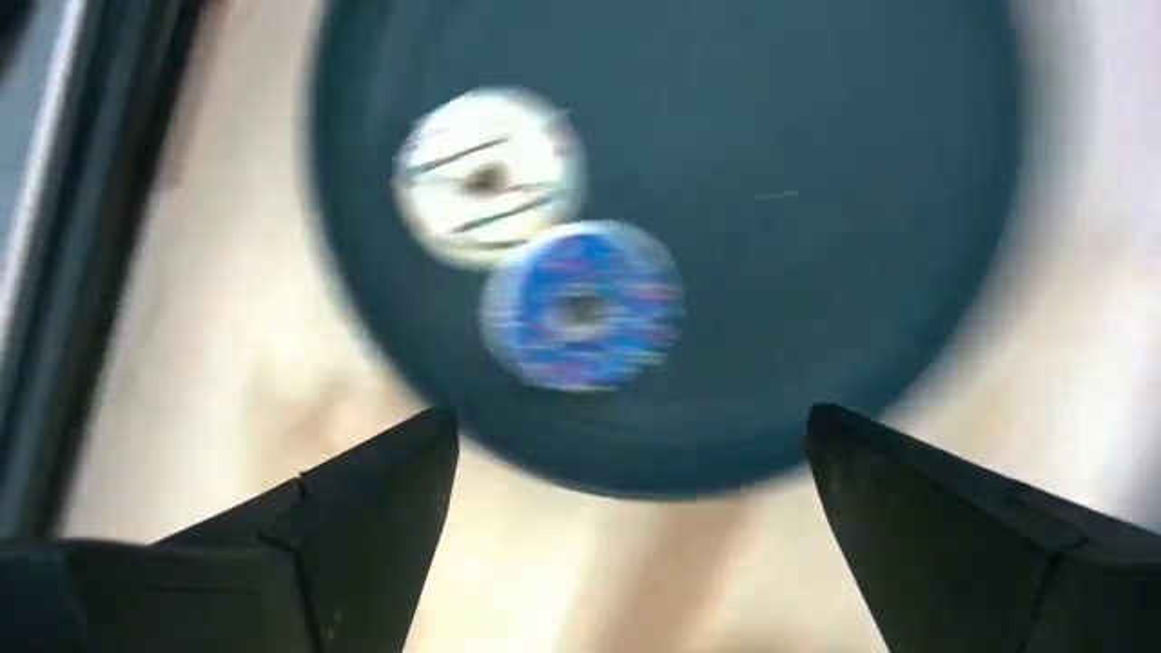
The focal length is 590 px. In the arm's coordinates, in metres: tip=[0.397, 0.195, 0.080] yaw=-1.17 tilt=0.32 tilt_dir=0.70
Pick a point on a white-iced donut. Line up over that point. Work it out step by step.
White-iced donut: pixel (490, 162)
Spot straight below the gripper: (642, 390)
Gap right in the image ≈ -0.037 m
Gap up in the image ≈ 0.060 m
Image right, in the arm's axes = (cos(yaw), sin(yaw)) = (cos(-1.17), sin(-1.17)) = (0.390, -0.921)
Image up, in the arm's axes = (-sin(yaw), cos(yaw)) = (0.921, 0.390)
Move = gap right * image right + gap up * image up = -0.037 * (0.390, -0.921) + 0.060 * (0.921, 0.390) = (0.041, 0.057) m
Goal = tip + move = (0.397, 0.195) + (0.041, 0.057) = (0.438, 0.252) m
Distance to move = sqrt(0.041^2 + 0.057^2) = 0.070 m
Lined up already (within 0.02 m)? 0.070 >= 0.02, so no
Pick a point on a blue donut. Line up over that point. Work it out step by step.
Blue donut: pixel (583, 300)
Spot straight below the gripper: (642, 390)
Gap right in the image ≈ -0.014 m
Gap up in the image ≈ 0.026 m
Image right, in the arm's axes = (cos(yaw), sin(yaw)) = (cos(-1.17), sin(-1.17)) = (0.390, -0.921)
Image up, in the arm's axes = (-sin(yaw), cos(yaw)) = (0.921, 0.390)
Move = gap right * image right + gap up * image up = -0.014 * (0.390, -0.921) + 0.026 * (0.921, 0.390) = (0.018, 0.023) m
Goal = tip + move = (0.397, 0.195) + (0.018, 0.023) = (0.415, 0.218) m
Distance to move = sqrt(0.018^2 + 0.023^2) = 0.029 m
Lined up already (within 0.02 m)? 0.029 >= 0.02, so no
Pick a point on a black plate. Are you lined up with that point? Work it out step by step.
Black plate: pixel (795, 126)
Spot straight below the gripper: (642, 390)
Gap right in the image ≈ 0.042 m
Gap up in the image ≈ 0.073 m
Image right, in the arm's axes = (cos(yaw), sin(yaw)) = (cos(-1.17), sin(-1.17)) = (0.390, -0.921)
Image up, in the arm's axes = (-sin(yaw), cos(yaw)) = (0.921, 0.390)
Move = gap right * image right + gap up * image up = 0.042 * (0.390, -0.921) + 0.073 * (0.921, 0.390) = (0.084, -0.010) m
Goal = tip + move = (0.397, 0.195) + (0.084, -0.010) = (0.481, 0.185) m
Distance to move = sqrt(0.084^2 + (-0.010)^2) = 0.085 m
Lined up (within 0.02 m)? 0.085 >= 0.02, so no
